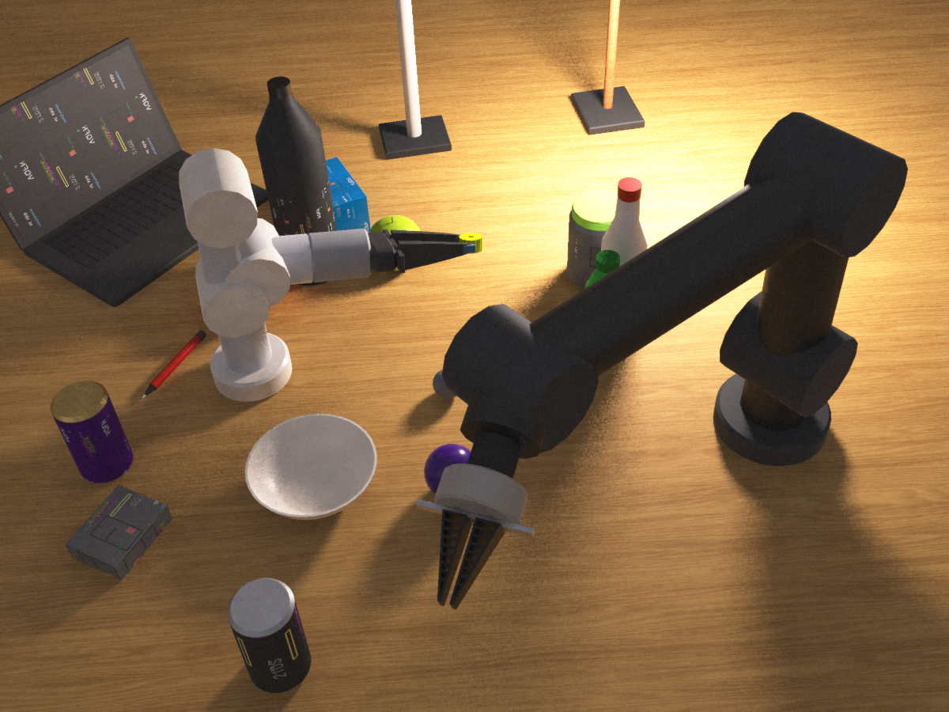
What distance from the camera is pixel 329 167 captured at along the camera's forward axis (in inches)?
63.77

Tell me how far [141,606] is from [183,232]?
2.153ft

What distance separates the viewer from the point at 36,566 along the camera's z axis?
47.33 inches

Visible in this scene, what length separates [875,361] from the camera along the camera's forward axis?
1.388m

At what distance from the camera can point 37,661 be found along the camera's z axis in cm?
111.7

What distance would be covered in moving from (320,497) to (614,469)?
1.179 ft

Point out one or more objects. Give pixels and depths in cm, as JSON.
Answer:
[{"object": "bowl", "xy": [311, 466], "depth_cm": 128.8}, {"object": "can", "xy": [92, 431], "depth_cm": 121.7}]

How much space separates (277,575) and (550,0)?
4.646ft

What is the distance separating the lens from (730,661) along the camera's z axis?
1091 mm

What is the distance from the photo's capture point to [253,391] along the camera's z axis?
1356 mm

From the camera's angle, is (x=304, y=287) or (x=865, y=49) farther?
(x=865, y=49)

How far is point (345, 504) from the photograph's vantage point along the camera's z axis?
1196 mm

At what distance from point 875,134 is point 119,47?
125.2 centimetres

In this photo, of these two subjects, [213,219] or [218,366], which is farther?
[218,366]

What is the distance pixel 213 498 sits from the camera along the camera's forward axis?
4.146 feet

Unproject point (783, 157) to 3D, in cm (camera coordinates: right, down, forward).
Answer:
(30.1, -19.3, 101.4)

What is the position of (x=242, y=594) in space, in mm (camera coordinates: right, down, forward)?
(-229, 235, 1026)

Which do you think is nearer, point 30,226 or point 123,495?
point 123,495
